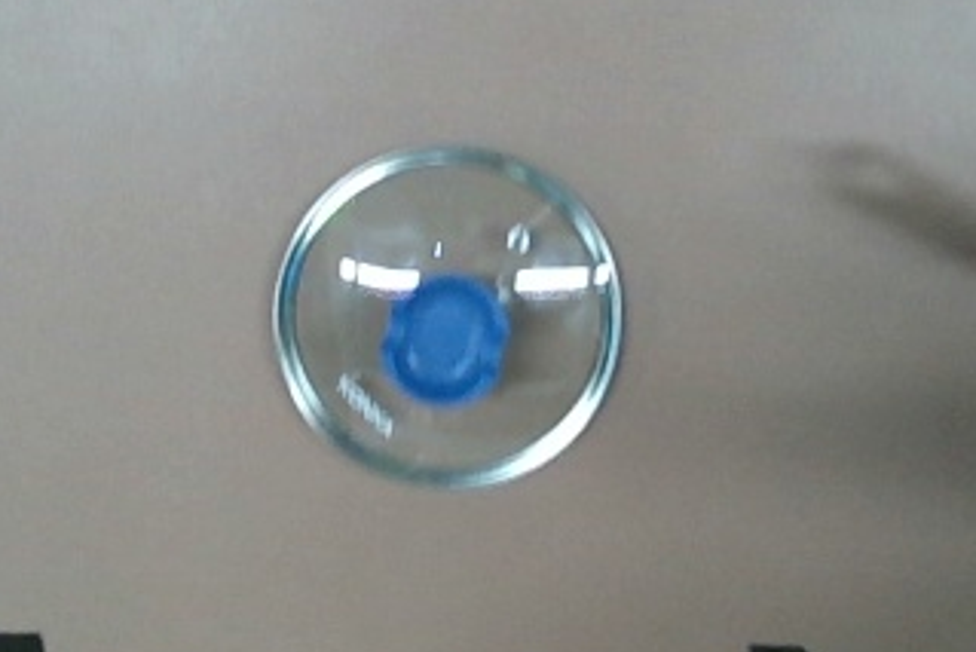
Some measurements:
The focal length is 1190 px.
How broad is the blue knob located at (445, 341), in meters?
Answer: about 0.053 meters
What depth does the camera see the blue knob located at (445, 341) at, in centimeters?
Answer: about 54.2 centimeters
